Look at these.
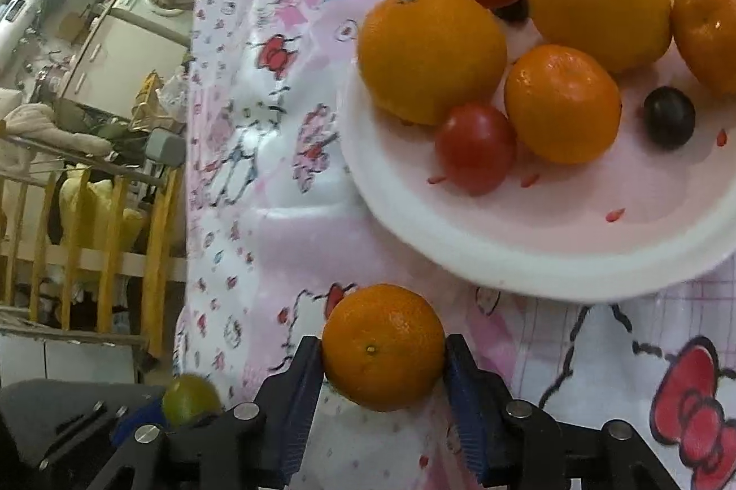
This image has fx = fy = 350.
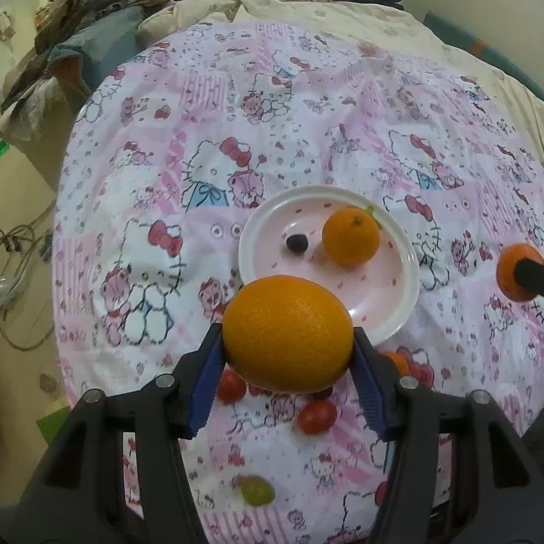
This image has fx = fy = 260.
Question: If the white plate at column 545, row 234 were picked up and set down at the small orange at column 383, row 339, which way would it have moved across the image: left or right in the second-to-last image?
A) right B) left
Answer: B) left

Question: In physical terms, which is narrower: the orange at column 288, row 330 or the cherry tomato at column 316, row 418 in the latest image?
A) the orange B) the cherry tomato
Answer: B) the cherry tomato

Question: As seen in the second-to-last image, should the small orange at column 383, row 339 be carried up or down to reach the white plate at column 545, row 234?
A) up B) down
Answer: A) up

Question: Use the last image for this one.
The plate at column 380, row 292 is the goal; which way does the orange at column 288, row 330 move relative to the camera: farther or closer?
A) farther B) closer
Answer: A) farther

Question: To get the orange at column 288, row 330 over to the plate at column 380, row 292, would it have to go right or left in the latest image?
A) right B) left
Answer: A) right

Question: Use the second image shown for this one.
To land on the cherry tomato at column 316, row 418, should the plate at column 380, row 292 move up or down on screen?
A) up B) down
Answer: B) down

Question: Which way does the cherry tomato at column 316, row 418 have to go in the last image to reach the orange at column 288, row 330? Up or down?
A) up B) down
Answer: A) up

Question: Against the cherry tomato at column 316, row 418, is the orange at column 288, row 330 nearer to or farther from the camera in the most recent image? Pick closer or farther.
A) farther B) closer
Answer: B) closer

